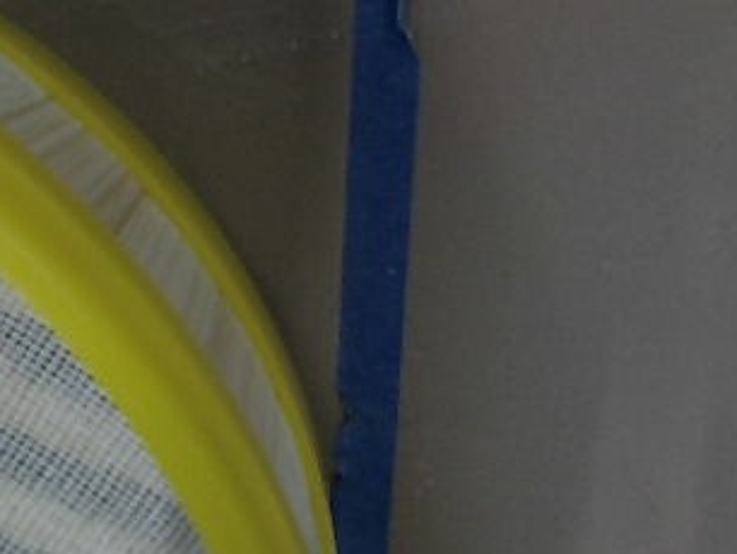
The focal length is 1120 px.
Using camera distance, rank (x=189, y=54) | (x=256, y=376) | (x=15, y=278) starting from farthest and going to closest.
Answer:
(x=189, y=54)
(x=256, y=376)
(x=15, y=278)

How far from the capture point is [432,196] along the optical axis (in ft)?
0.559

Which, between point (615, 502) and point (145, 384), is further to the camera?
point (615, 502)

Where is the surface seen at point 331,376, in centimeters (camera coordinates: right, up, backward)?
(-0.6, -1.6, -17.6)

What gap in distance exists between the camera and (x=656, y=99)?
0.170 metres

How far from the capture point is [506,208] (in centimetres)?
17.2

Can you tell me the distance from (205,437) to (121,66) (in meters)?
0.070

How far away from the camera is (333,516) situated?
0.182 meters

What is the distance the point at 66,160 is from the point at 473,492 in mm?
93

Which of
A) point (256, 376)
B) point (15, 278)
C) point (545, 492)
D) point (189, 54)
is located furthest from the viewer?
point (545, 492)

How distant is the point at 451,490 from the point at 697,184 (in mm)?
60

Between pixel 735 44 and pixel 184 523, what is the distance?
10.3 cm

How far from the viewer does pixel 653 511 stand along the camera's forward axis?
0.613 feet

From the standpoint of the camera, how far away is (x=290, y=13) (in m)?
0.162

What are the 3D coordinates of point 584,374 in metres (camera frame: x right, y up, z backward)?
(0.033, -0.015, -0.179)

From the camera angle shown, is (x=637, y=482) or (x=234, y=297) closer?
(x=234, y=297)

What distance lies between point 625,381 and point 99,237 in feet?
0.322

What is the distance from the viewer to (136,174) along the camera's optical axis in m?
0.143

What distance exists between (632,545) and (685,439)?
0.065 feet

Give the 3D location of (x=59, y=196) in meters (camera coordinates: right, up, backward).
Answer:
(-0.031, 0.008, -0.110)

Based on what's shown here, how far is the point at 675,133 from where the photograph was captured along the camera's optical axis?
17.1cm

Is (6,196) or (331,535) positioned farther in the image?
(331,535)

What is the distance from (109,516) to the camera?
0.152 metres
